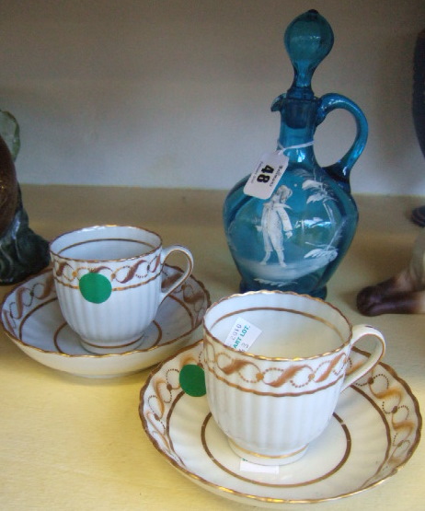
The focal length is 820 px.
The decanter handle at column 359, row 140 has a width of 3 centimeters.
The direct distance between the white porcelain saucer at column 324, row 466 and the decanter handle at column 359, row 140 works out to 24 centimeters.
Judging from the image, the blue glass decanter is about 18 centimeters long.
The white porcelain teacup at column 279, row 370 has a width of 7 centimeters.
The longest visible dimension of the white porcelain saucer at column 324, row 466 is 14 centimeters.
Measured along its longest side, the fluted cup base at column 266, row 458 is about 4 centimeters.
Measured along its longest side, the decanter handle at column 359, row 140 is about 7 centimeters.
From the viewpoint of this photo, the blue glass decanter is 54 centimeters away.
